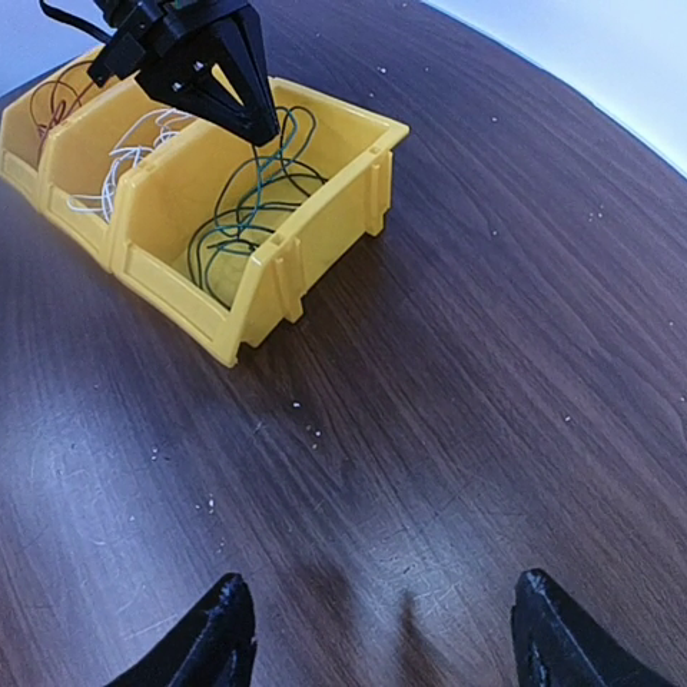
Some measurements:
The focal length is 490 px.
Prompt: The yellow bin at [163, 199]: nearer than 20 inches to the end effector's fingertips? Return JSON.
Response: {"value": true}

